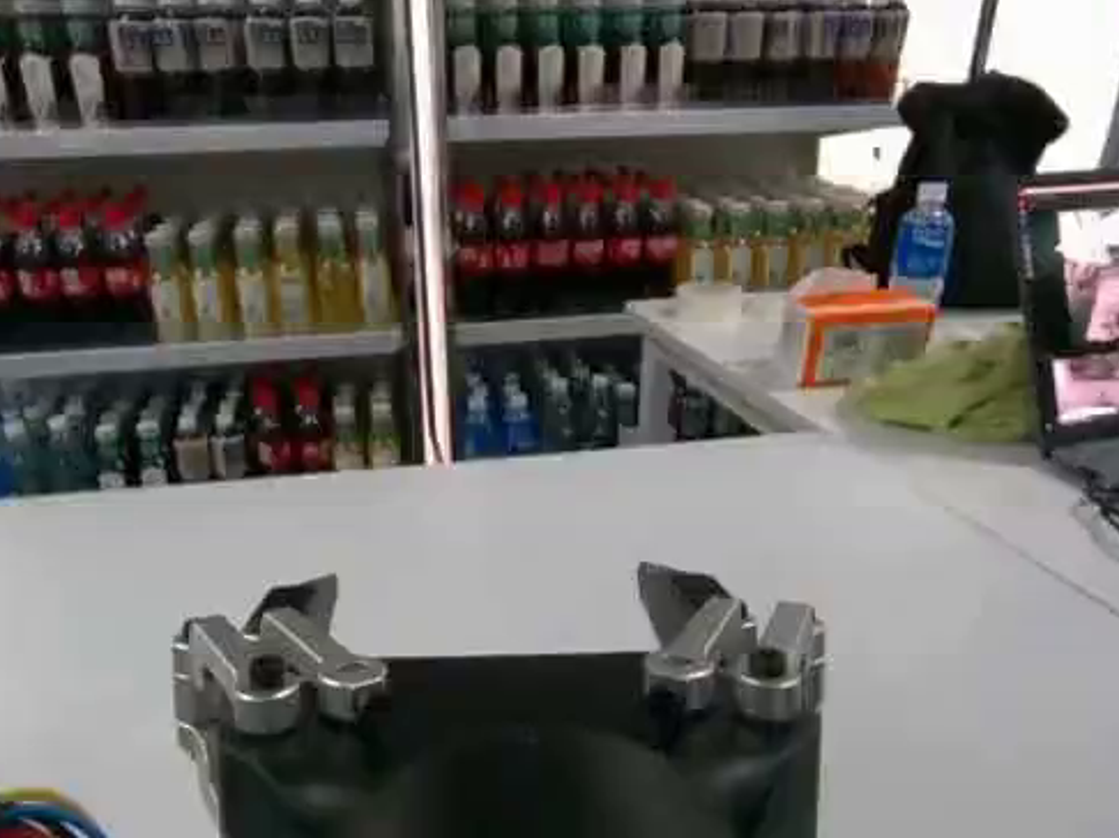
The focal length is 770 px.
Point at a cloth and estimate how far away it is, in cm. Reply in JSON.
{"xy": [958, 392], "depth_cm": 72.4}
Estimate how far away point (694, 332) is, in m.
1.100
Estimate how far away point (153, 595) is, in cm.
50.6
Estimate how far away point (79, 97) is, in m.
1.226
